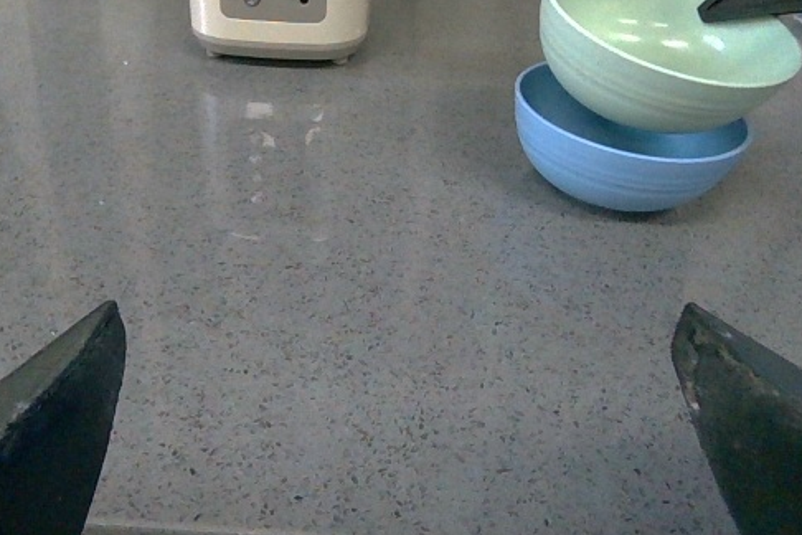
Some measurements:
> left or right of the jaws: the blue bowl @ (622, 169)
right
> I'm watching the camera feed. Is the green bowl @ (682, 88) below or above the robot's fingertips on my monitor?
above
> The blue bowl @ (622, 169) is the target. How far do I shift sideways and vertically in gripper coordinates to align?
right: 14 cm; down: 9 cm
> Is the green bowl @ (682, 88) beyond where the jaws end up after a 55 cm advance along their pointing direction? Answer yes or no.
no
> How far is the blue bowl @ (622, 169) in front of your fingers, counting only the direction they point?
22 cm
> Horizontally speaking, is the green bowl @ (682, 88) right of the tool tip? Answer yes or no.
yes
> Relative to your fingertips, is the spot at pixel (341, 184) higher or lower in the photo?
higher
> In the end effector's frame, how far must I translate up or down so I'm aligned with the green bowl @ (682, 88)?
down: 5 cm
